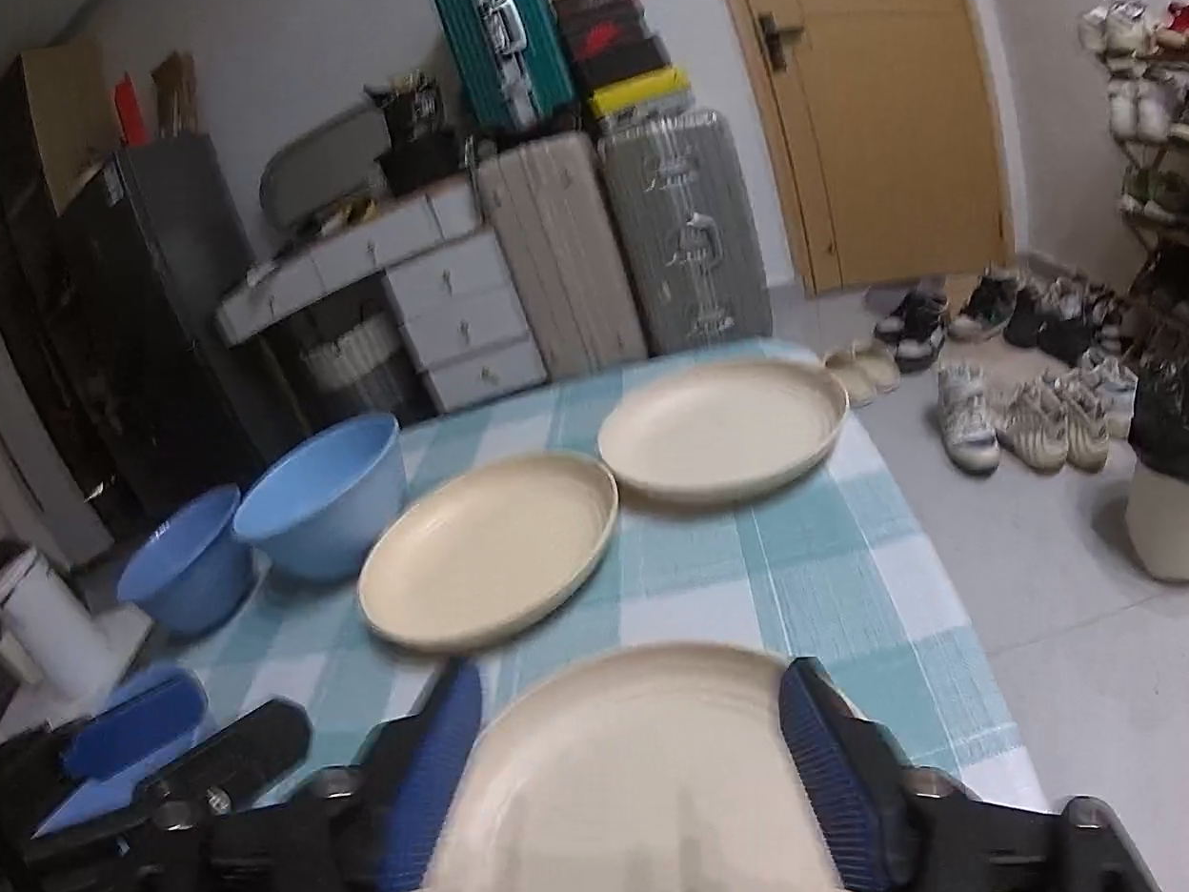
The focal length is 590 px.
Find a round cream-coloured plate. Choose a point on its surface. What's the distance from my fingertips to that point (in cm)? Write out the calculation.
Where the fingertips would meet: at (634, 685), depth ≈ 12.9 cm
Round cream-coloured plate: at (493, 549), depth ≈ 42.2 cm
Forward = object depth − fingertip depth = 42.2 − 12.9 = 29.3 cm
Right of the fingertips ≈ -10.0 cm
Down from the fingertips ≈ -1.8 cm
Straight-line distance = √(forward² + right² + down²) = √(29.3² + (-10.0)² + (-1.8)²) = 31.0 cm
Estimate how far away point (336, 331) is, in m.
1.872
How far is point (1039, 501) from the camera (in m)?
0.868
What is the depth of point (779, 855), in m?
0.189
